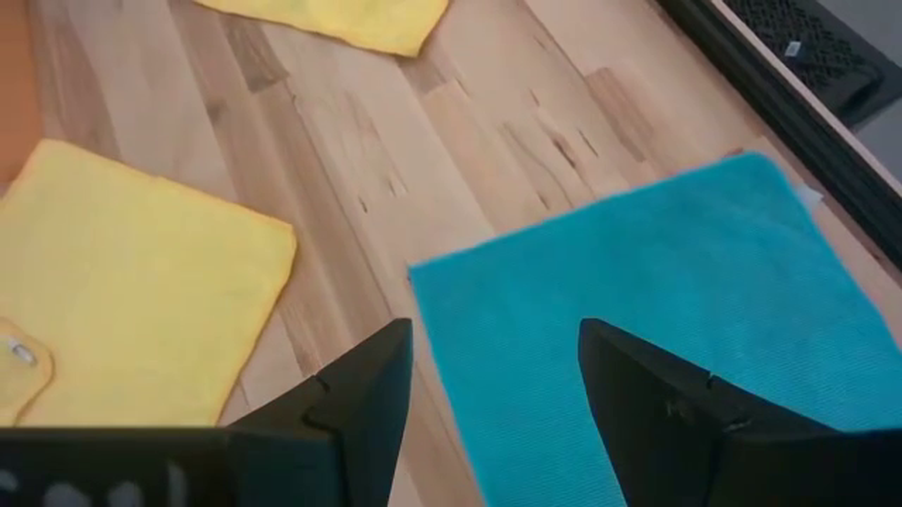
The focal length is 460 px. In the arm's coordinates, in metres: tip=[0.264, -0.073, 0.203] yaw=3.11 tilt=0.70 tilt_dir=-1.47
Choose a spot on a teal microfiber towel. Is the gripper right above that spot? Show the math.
Teal microfiber towel: at (694, 259)
Going straight down, the gripper lands at: (503, 385)
Offset right in the image ≈ 0.137 m
Offset up in the image ≈ 0.085 m
Image right, in the arm's axes = (cos(yaw), sin(yaw)) = (cos(3.11), sin(3.11)) = (-1.000, 0.032)
Image up, in the arm's axes = (-sin(yaw), cos(yaw)) = (-0.032, -1.000)
Move = offset right × image right + offset up × image up = 0.137 × (-1.000, 0.032) + 0.085 × (-0.032, -1.000) = (-0.140, -0.081) m
New position = tip + move = (0.264, -0.073) + (-0.140, -0.081) = (0.124, -0.154) m
Length of the move = √((-0.140)² + (-0.081)²) = 0.162 m
Lined up (within 0.02 m)? 0.162 ≥ 0.02, so no
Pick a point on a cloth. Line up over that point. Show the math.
Cloth: at (145, 266)
Going straight down, the gripper lands at: (503, 385)
Offset right in the image ≈ -0.287 m
Offset up in the image ≈ 0.095 m
Image right, in the arm's axes = (cos(yaw), sin(yaw)) = (cos(3.11), sin(3.11)) = (-1.000, 0.032)
Image up, in the arm's axes = (-sin(yaw), cos(yaw)) = (-0.032, -1.000)
Move = offset right × image right + offset up × image up = -0.287 × (-1.000, 0.032) + 0.095 × (-0.032, -1.000) = (0.284, -0.104) m
New position = tip + move = (0.264, -0.073) + (0.284, -0.104) = (0.548, -0.177) m
Length of the move = √(0.284² + (-0.104)²) = 0.302 m
Lined up before the move (within 0.02 m)? 0.302 ≥ 0.02, so no
